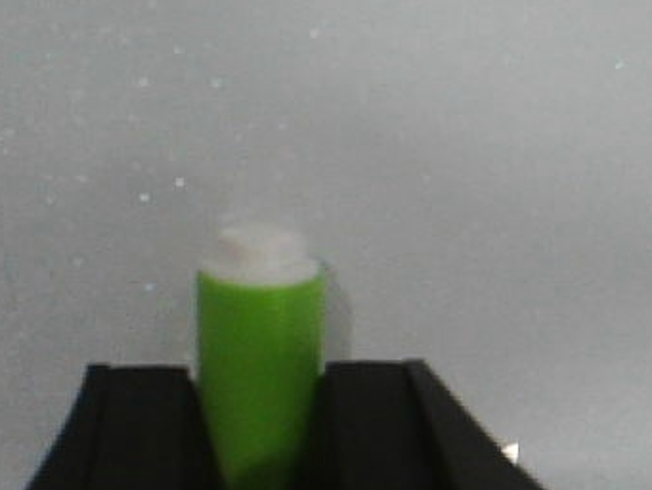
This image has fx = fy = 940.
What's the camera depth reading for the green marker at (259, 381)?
10.9 cm
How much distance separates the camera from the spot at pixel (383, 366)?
11.3 cm
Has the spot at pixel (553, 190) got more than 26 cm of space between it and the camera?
No
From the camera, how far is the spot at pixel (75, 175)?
11.3 cm
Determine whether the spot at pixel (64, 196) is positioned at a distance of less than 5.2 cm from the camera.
No
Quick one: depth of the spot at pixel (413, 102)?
11.5 cm
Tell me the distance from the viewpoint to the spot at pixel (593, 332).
12.2 cm
